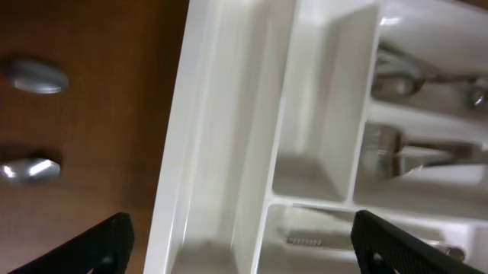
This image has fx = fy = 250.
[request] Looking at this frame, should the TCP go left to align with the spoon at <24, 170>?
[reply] Yes.
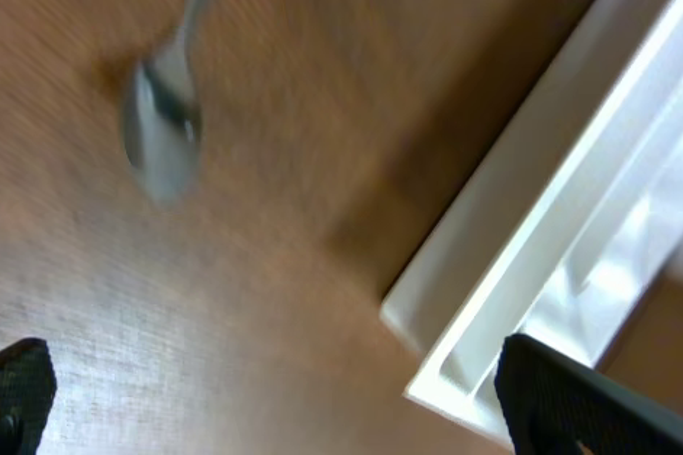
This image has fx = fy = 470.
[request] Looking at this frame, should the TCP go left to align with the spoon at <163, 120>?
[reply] Yes.
